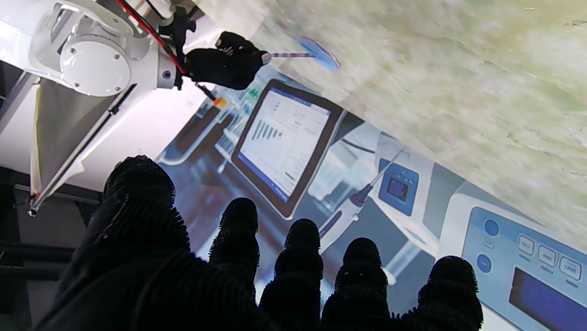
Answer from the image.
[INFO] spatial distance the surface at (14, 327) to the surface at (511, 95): 124 inches
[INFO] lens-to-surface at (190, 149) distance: 47 inches
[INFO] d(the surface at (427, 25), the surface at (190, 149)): 44 inches
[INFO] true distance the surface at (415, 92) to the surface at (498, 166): 6 inches
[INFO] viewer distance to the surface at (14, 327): 79 inches
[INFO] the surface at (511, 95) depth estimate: 9 inches
